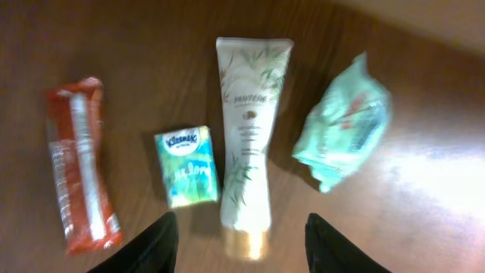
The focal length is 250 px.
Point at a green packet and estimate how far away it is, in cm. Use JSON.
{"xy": [184, 145], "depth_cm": 22.1}
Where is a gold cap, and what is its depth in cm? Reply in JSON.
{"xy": [245, 243], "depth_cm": 20.7}
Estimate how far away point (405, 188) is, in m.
0.26
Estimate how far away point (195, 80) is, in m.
0.25
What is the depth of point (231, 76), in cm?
21.9
